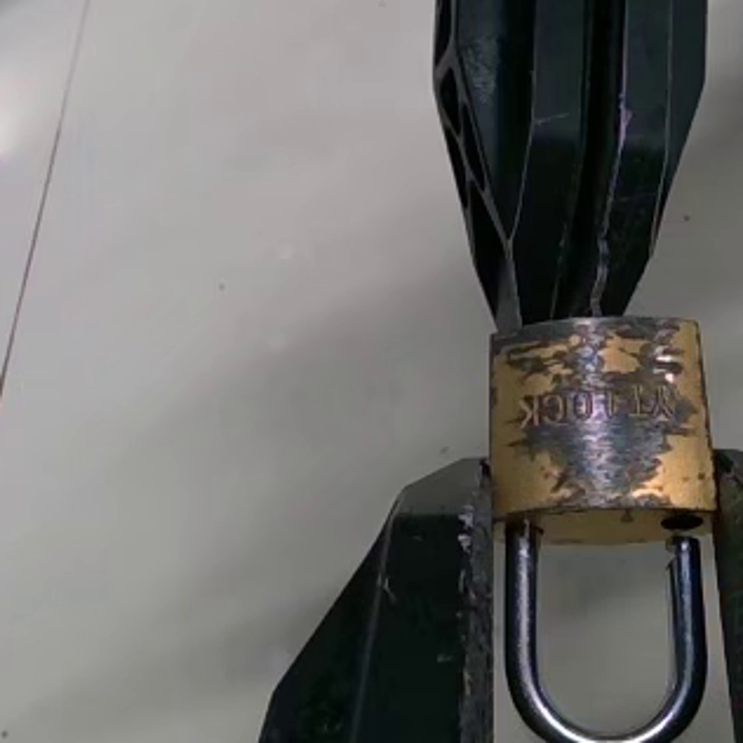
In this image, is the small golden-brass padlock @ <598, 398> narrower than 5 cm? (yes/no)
yes
